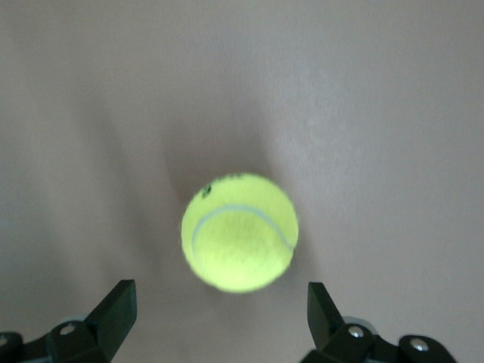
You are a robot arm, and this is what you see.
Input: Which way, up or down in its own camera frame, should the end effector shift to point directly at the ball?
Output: Up
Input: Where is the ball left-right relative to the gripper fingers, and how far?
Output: 0.9 cm right
